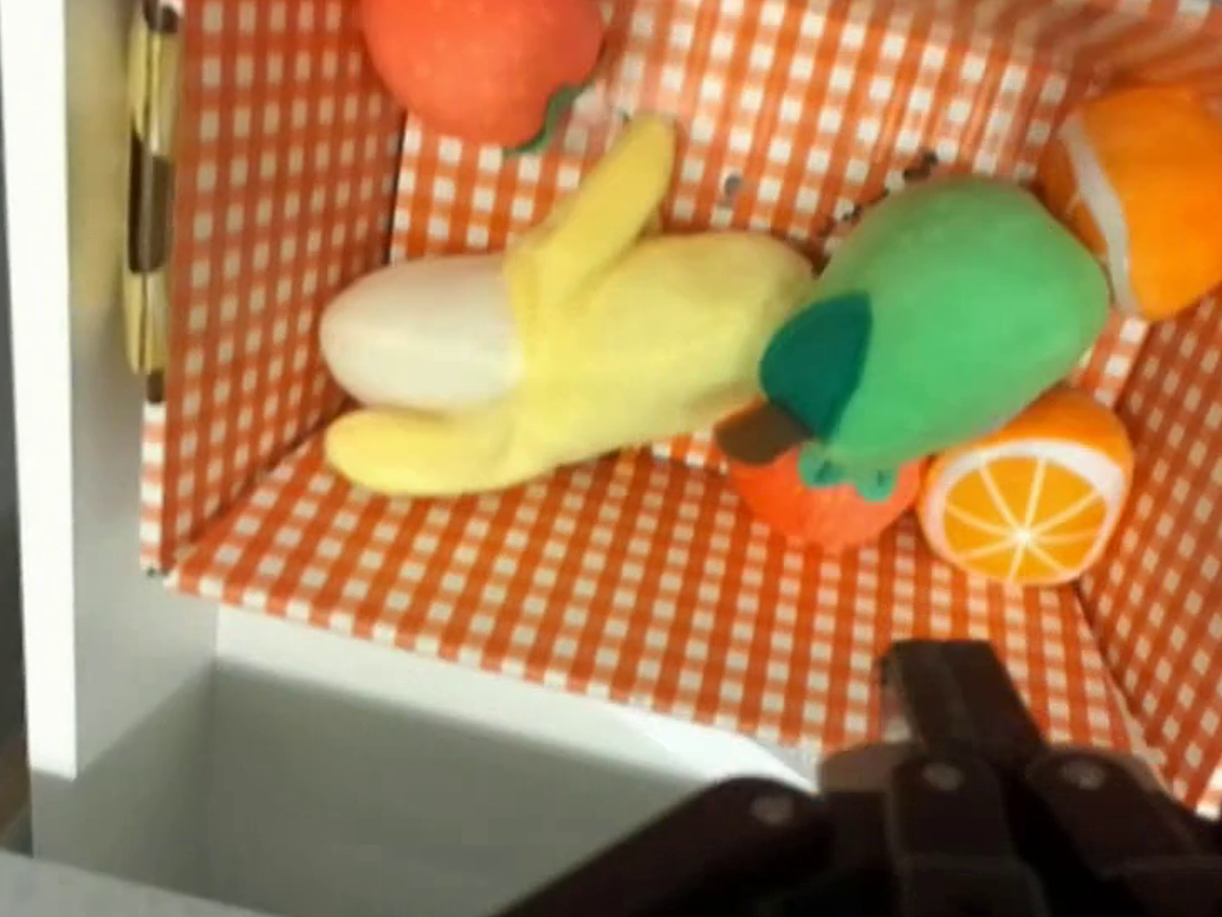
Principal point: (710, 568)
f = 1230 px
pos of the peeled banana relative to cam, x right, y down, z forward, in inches -0.5, -2.2, 12.0
